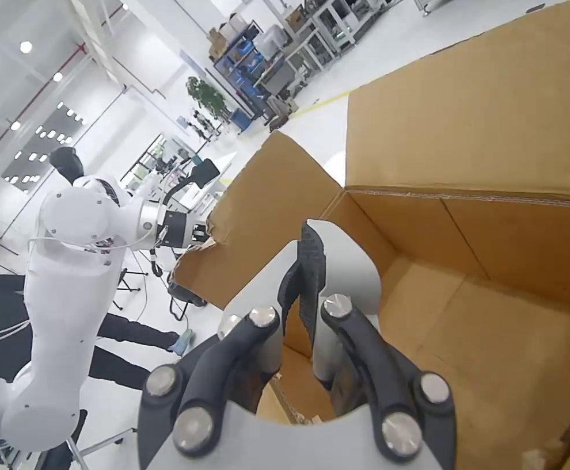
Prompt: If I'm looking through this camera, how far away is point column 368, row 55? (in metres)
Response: Close to 3.47 m.

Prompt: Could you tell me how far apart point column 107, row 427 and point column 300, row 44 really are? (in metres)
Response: About 5.78 m, straight-line.

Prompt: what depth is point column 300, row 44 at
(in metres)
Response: About 4.78 m.

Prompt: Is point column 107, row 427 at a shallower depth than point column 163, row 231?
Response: No

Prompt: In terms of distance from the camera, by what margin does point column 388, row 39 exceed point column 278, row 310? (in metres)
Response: Approximately 3.21 m.

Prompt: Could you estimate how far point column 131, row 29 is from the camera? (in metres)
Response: 6.41 m.

